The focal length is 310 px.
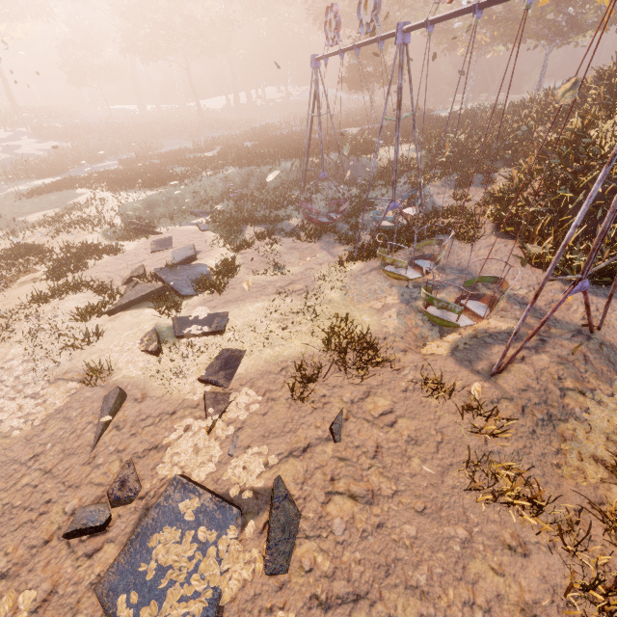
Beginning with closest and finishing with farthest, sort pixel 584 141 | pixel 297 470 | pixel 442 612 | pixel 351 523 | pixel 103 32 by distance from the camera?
1. pixel 442 612
2. pixel 351 523
3. pixel 297 470
4. pixel 584 141
5. pixel 103 32

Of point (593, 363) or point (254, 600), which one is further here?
point (593, 363)

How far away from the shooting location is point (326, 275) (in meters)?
10.4

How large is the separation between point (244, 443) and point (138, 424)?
2.34 meters

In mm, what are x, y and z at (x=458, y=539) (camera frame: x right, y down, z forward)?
(2020, 3111, 4156)

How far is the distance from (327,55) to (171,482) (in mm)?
14183

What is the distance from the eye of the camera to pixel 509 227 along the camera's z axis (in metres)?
11.4

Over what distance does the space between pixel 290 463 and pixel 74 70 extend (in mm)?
76477

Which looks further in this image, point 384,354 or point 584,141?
point 584,141

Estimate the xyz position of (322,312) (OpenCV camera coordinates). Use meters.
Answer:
(0.39, 0.12, 8.66)

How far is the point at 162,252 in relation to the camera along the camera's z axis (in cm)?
1350

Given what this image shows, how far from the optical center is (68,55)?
50.8 meters

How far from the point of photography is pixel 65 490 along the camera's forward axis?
5270mm

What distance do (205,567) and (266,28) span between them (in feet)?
291

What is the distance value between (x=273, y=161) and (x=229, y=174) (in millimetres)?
3582

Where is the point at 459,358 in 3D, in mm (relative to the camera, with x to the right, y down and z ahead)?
(3441, 1132, 7035)

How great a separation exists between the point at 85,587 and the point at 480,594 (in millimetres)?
5099

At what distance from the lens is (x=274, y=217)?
48.4 ft

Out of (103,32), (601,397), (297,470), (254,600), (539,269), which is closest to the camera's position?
(254,600)

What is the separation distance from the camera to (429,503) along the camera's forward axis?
4.54 metres

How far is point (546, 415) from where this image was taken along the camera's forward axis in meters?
5.75

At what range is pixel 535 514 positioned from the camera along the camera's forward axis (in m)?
4.38

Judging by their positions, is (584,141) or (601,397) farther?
(584,141)
